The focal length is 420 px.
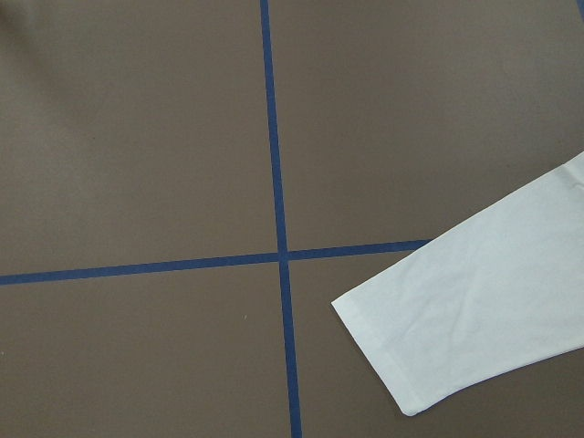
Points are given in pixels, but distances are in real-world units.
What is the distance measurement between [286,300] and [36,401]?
0.263 metres

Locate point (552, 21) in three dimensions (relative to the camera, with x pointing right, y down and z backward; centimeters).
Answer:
(32.1, -24.7, -52.1)

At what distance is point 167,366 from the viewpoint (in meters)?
0.418

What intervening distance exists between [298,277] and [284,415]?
0.132 meters

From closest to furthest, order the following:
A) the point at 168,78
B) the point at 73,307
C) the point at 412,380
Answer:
the point at 412,380
the point at 73,307
the point at 168,78

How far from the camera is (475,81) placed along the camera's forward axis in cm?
49.9

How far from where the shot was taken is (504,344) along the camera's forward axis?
0.415 meters

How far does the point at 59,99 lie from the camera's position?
20.00 inches

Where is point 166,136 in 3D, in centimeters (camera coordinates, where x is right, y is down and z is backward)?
(-14.5, -9.8, -49.0)

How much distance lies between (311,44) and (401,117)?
14.5cm

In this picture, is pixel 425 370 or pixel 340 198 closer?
pixel 425 370

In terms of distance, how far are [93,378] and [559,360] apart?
455 millimetres

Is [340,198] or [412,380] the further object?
[340,198]

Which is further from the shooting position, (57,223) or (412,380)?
(57,223)

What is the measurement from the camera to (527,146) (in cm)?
47.4

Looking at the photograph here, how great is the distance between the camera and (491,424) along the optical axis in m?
0.396

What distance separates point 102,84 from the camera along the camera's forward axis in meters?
0.512

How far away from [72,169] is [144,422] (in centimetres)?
28.5

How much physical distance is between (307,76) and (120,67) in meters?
0.228

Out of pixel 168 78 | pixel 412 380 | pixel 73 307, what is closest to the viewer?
pixel 412 380

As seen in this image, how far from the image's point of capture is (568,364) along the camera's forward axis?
40.8 centimetres

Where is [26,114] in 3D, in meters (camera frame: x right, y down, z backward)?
(-0.316, -0.127, -0.503)

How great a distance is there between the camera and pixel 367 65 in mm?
510
